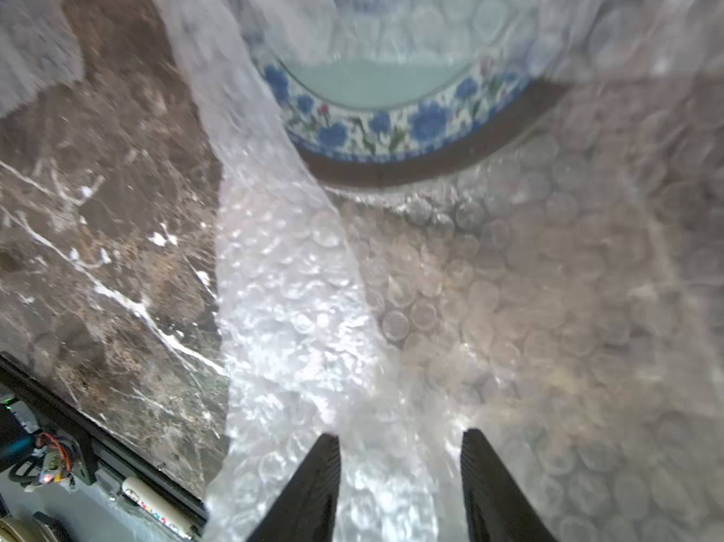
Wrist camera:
Operator question: how far should I jog the arm left/right and up/down to center on the bubble wrap sheet at pixel [591, 297] (centimetres)? Return JSON. Use signs: + is right and down.
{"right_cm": 6.2, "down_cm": -3.5}
Tell me the distance from the camera to the bubble wrap sheet at pixel [591, 297]. (Unit: centimetres) Return JSON.
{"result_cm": 10.2}
